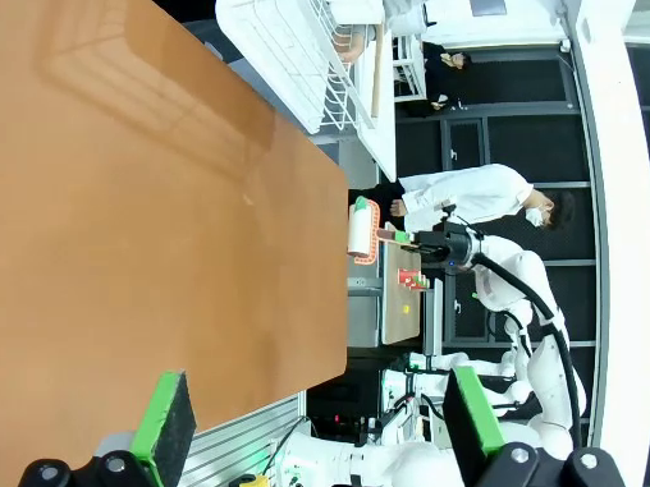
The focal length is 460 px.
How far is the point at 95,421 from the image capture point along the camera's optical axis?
444 millimetres

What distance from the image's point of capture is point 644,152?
121.49 inches

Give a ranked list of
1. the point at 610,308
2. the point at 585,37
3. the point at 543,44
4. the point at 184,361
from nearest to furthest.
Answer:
the point at 184,361 → the point at 610,308 → the point at 585,37 → the point at 543,44

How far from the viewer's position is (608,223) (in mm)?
3150

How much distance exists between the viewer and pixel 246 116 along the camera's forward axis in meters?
0.797

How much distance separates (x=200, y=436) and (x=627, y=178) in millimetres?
3625

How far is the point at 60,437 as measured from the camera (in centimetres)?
39.5

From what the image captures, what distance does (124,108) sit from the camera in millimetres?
511

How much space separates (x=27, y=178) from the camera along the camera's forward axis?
0.381m

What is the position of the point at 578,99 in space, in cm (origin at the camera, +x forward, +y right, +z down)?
(353.3, 223.9, -127.7)

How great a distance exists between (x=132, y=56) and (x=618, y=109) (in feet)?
12.729

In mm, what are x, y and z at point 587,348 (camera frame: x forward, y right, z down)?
(3245, 2112, 828)

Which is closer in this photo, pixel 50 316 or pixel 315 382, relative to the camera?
pixel 50 316

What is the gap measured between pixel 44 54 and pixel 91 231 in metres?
0.200

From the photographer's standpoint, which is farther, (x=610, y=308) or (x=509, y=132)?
(x=509, y=132)

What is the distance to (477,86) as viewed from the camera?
393.5 cm

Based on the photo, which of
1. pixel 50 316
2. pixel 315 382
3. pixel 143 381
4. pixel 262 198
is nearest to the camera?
pixel 50 316

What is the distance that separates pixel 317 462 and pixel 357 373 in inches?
41.40

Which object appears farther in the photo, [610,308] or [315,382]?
[610,308]

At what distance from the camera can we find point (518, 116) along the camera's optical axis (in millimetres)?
3743

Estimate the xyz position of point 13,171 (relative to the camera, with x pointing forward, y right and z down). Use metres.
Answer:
(0.363, -0.291, -0.069)

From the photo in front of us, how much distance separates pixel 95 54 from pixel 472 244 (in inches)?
32.99

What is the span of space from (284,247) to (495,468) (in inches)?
33.36
